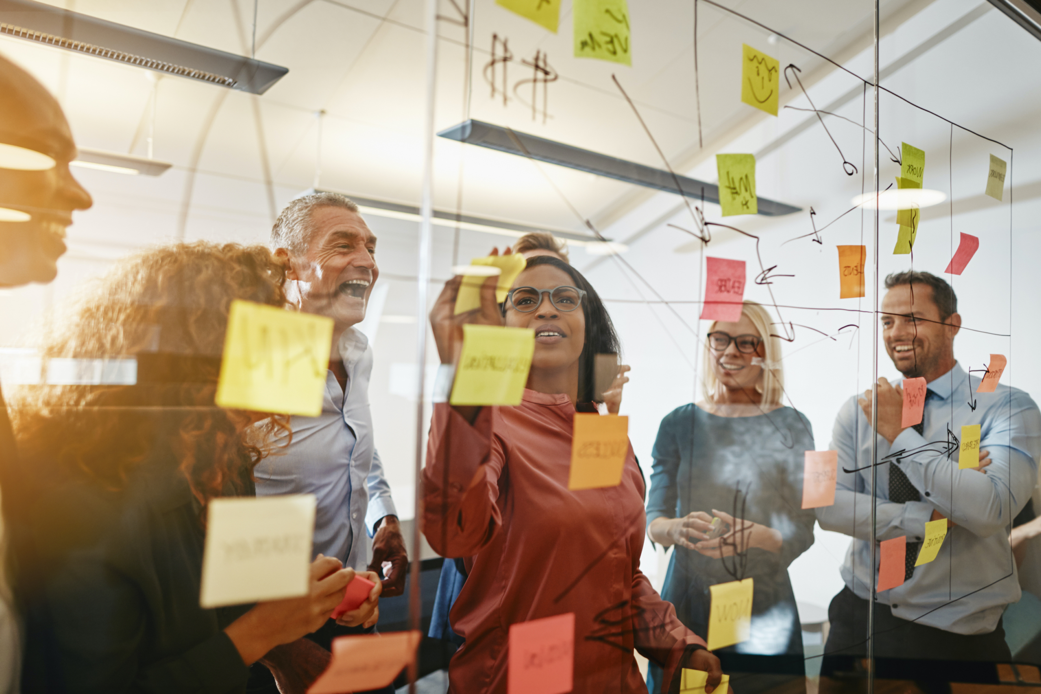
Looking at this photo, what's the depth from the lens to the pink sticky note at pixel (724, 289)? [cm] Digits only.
81.7
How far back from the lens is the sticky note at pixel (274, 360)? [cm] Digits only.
49.9
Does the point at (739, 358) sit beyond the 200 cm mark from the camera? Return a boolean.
false
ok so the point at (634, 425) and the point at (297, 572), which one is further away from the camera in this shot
point at (634, 425)
